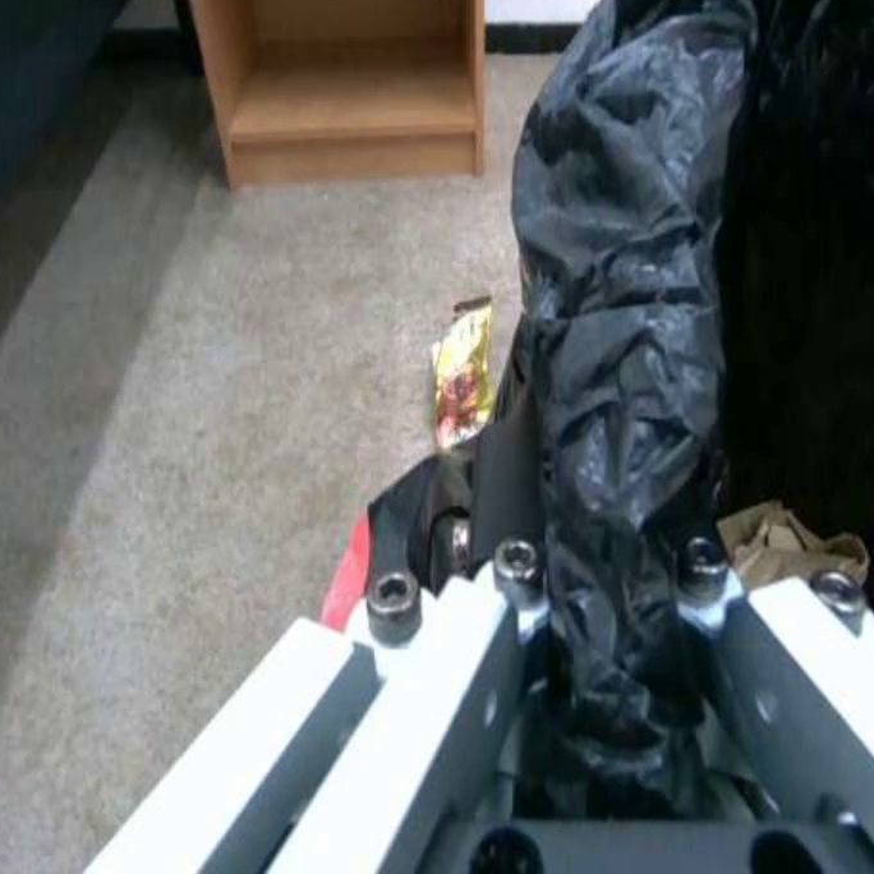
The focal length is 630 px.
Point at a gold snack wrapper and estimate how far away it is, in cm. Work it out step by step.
Position in the image: (459, 358)
Edge pixels: (435, 373), (489, 371)
Span in pixels = √((489 − 435)² + (373 − 371)²) = 54 px
Actual span ≈ 6.0 cm
Distance = focal length × actual span / span in pixels = 630 × 6.0 / 54 = 70.0 cm
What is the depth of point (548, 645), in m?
0.095
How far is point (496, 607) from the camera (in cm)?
8.8
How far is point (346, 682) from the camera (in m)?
0.081
